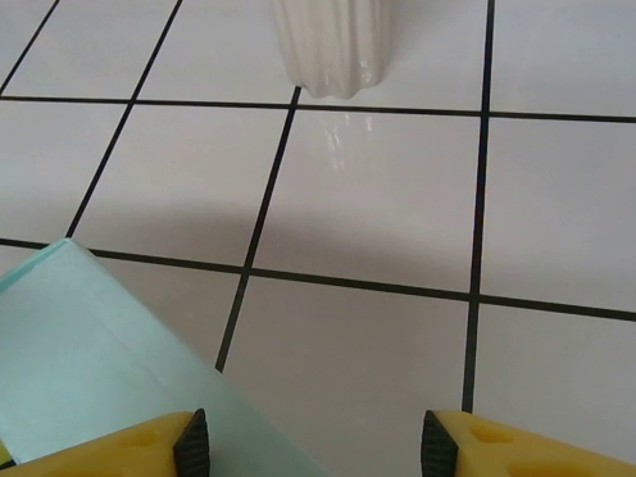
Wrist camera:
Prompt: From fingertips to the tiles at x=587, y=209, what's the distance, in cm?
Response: Approx. 18.1 cm

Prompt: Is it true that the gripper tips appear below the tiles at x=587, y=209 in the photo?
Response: Yes

